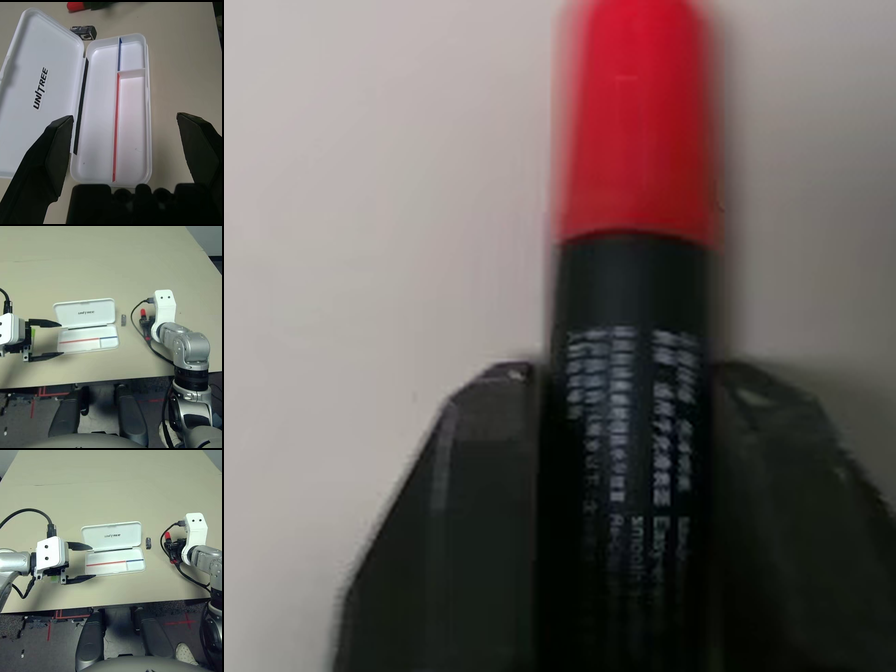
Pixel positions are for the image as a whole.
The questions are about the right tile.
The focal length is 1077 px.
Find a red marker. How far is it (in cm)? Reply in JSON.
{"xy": [633, 126], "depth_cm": 12.0}
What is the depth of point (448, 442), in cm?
10.0
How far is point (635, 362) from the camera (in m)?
0.111
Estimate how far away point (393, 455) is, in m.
0.123
